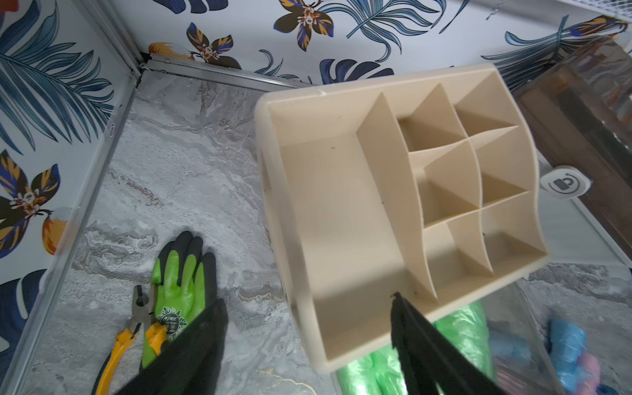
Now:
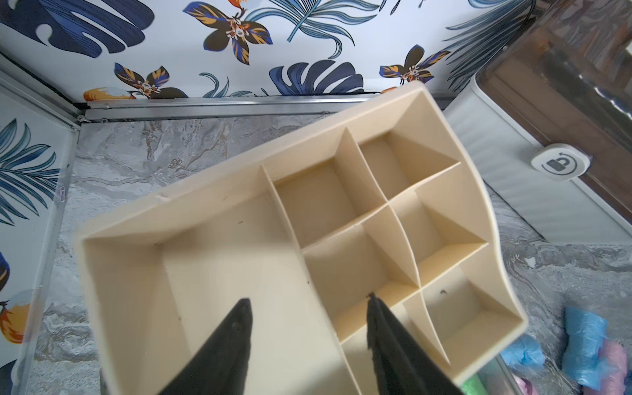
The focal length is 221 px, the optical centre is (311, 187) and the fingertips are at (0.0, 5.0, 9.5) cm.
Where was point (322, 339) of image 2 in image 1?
[390, 246]
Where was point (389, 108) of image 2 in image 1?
[468, 78]
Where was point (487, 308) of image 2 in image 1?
[515, 253]
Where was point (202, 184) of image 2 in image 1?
[344, 92]
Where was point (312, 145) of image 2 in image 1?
[412, 90]
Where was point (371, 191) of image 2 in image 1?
[450, 133]
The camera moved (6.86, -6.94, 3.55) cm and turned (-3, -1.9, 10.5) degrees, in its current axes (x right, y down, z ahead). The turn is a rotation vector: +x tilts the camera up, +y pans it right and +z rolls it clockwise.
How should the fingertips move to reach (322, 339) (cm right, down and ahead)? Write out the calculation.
Same point in image 1: (390, 246)
Lens distortion: small
Corrected for the turn = (390, 246) rotated by (3, 1.9, -10.5) degrees = (406, 219)
Shift in y = 219 - 339 = -120 px
Pixels from centre = 219 - 187 = 32 px
Depth = (focal length × move down - pixels from centre × move ahead) / shift = (221 × (-6.94) - 32 × 3.55) / (-120) = (-1533.74 - 113.6) / (-120) = -1647.34 / (-120) = 13.7 cm
Right of the camera ≈ 0.7 cm
Down from the camera ≈ 8.9 cm
From the fingertips = (right, down, depth) - fingertips = (0.7, 8.9, 13.7) - (0.0, 5.0, 9.5) = (0.7, 3.9, 4.2) cm
Between the fingers? no
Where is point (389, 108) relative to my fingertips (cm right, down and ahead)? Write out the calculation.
Same point in image 1: (468, 78)
Lens distortion: small
Corrected for the turn = (468, 78) rotated by (3, 1.9, -10.5) degrees = (459, 31)
Shift in y = 31 - 108 = -77 px
Pixels from centre = 31 - 187 = -156 px
Depth = (focal length × move down - pixels from centre × move ahead) / shift = (221 × (-6.94) - (-156) × 3.55) / (-77) = (-1533.74 - (-553.8)) / (-77) = -979.94 / (-77) = 12.7 cm
Right of the camera ≈ 4.5 cm
Down from the camera ≈ -4.2 cm
From the fingertips = (right, down, depth) - fingertips = (4.5, -4.2, 12.7) - (0.0, 5.0, 9.5) = (4.5, -9.2, 3.2) cm
Between the fingers? no
